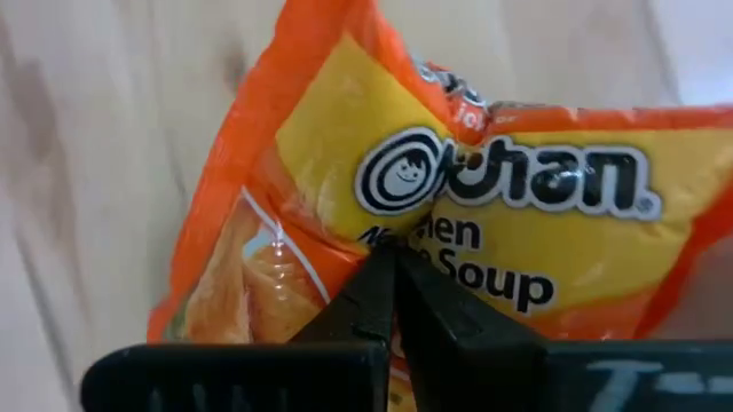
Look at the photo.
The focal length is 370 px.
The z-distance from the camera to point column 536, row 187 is 8.1 cm.
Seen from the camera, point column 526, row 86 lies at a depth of 12.5 cm.
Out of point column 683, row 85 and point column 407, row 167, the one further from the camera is point column 683, row 85.
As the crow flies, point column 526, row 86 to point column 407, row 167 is 6.5 cm.
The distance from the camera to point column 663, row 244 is 7.6 cm.
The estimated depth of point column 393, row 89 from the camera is 8.1 cm.
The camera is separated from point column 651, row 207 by 7.6 cm.
